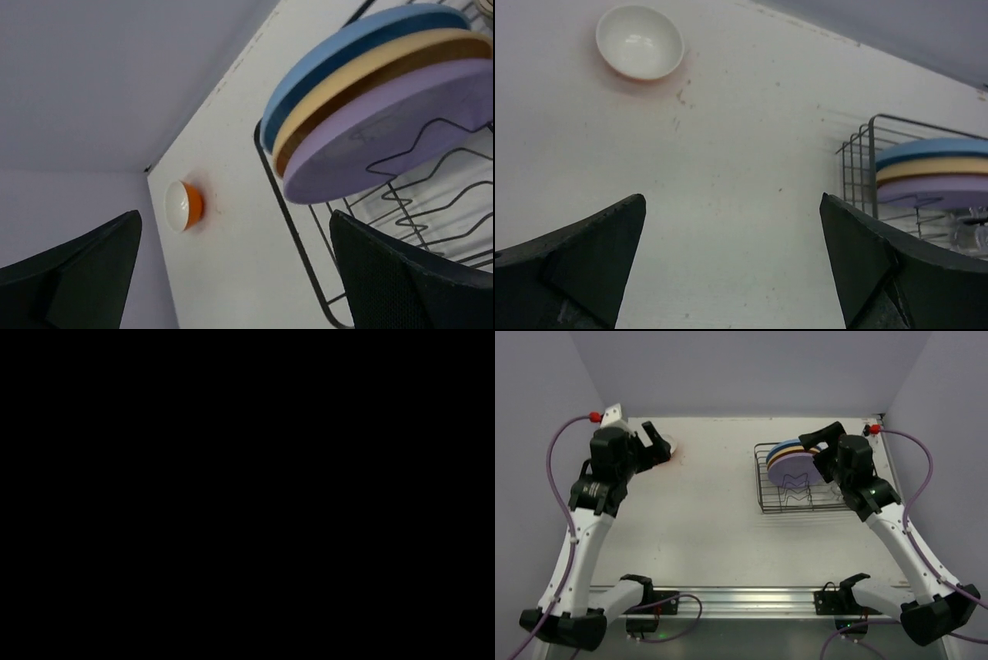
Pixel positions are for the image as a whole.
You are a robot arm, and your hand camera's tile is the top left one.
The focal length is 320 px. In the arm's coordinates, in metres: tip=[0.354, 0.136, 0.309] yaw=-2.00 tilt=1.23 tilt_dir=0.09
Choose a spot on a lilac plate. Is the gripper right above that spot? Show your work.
Lilac plate: at (386, 136)
Where the gripper would land: (471, 206)
Error right in the image ≈ -0.019 m
Error up in the image ≈ 0.059 m
Image right, in the arm's axes = (cos(yaw), sin(yaw)) = (cos(-2.00), sin(-2.00)) = (-0.416, -0.909)
Image up, in the arm's axes = (-sin(yaw), cos(yaw)) = (0.909, -0.416)
Move = error right × image right + error up × image up = -0.019 × (-0.416, -0.909) + 0.059 × (0.909, -0.416) = (0.062, -0.007) m
New position = tip + move = (0.354, 0.136) + (0.062, -0.007) = (0.416, 0.129) m
Distance to move = √(0.062² + (-0.007)²) = 0.062 m
Lined up (within 0.02 m)? 0.062 ≥ 0.02, so no
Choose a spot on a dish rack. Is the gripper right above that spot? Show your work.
Dish rack: at (296, 243)
Where the gripper would land: (471, 206)
Error right in the image ≈ -0.237 m
Error up in the image ≈ -0.060 m
Image right, in the arm's axes = (cos(yaw), sin(yaw)) = (cos(-2.00), sin(-2.00)) = (-0.416, -0.909)
Image up, in the arm's axes = (-sin(yaw), cos(yaw)) = (0.909, -0.416)
Move = error right × image right + error up × image up = -0.237 × (-0.416, -0.909) + (-0.060) × (0.909, -0.416) = (0.044, 0.240) m
New position = tip + move = (0.354, 0.136) + (0.044, 0.240) = (0.398, 0.376) m
Distance to move = √(0.044² + 0.240²) = 0.244 m
Lined up (within 0.02 m)? 0.244 ≥ 0.02, so no
